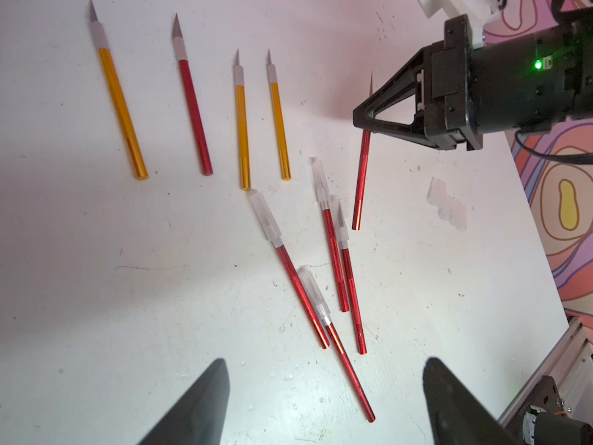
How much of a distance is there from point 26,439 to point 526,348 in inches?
21.69

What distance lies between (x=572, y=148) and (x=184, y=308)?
0.69 m

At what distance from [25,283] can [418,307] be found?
0.33m

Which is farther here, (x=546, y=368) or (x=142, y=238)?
(x=546, y=368)

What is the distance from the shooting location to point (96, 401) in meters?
0.18

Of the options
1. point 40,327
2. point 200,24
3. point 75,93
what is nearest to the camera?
point 40,327

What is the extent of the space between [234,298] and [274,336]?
0.146ft

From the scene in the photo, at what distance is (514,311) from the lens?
41.0cm

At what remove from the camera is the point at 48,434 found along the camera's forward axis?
16.9cm

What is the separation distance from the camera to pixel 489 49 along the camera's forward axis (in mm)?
184

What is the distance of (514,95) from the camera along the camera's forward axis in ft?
0.57

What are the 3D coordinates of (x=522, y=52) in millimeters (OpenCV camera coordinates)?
(150, -105, 170)

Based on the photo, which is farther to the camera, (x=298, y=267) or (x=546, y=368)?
(x=546, y=368)

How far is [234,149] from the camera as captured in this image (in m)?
0.25

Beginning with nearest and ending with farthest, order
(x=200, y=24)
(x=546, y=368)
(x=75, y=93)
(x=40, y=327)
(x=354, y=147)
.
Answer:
(x=40, y=327) → (x=75, y=93) → (x=200, y=24) → (x=354, y=147) → (x=546, y=368)

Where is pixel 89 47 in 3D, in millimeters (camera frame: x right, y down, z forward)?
(-148, -119, 219)

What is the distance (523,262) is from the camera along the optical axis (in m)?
0.45

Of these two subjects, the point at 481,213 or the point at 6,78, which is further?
the point at 481,213

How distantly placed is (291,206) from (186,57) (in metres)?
0.15

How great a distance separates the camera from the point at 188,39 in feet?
0.84

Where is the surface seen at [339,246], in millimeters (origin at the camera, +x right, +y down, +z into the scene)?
(44, 22, 280)

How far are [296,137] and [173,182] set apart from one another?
0.406 ft

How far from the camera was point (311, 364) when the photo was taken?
24.4 centimetres
